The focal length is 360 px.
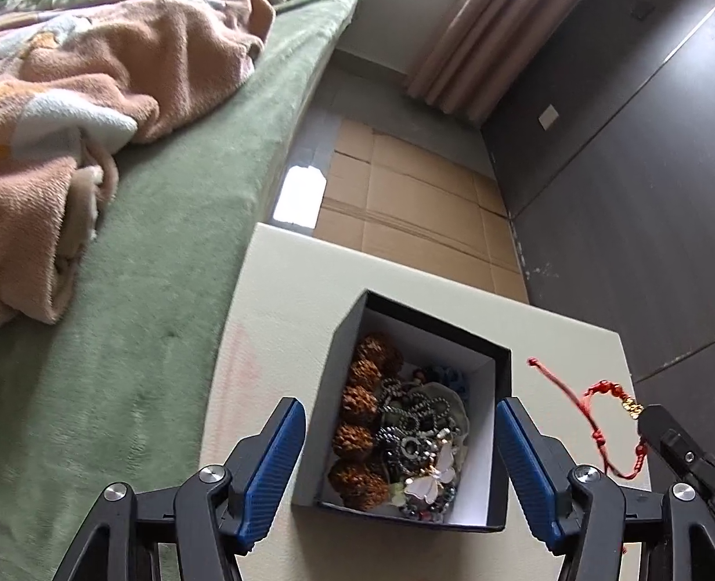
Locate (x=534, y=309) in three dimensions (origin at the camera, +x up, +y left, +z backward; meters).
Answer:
(-0.018, -0.180, -0.333)

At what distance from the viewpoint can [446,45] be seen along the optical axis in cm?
117.2

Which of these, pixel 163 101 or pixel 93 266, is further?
pixel 163 101

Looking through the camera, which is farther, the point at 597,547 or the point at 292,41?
the point at 292,41

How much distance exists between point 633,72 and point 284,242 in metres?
1.196

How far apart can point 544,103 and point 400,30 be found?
0.698 metres

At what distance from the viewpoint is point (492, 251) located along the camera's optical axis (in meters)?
1.105

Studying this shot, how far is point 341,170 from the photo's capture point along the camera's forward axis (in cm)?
105.3

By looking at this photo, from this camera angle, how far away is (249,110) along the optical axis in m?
0.345

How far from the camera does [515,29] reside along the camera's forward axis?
108.3cm

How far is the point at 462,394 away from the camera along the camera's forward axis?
9.01 inches

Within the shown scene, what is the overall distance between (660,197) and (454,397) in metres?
0.843

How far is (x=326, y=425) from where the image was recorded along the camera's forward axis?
0.155 meters

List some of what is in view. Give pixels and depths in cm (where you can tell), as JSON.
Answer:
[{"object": "black jewelry box", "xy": [350, 353], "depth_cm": 16.9}, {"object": "dark wall", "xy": [685, 195], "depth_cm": 54.8}, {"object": "cream table", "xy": [291, 288], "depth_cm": 24.7}, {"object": "pink blanket", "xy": [75, 109]}, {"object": "bracelet", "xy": [597, 428]}, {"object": "green sheet", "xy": [162, 284], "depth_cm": 21.3}]

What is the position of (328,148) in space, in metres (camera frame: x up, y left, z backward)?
(0.456, 0.100, -1.091)

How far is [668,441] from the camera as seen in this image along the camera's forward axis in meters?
0.112

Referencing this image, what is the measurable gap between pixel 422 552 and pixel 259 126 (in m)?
0.401
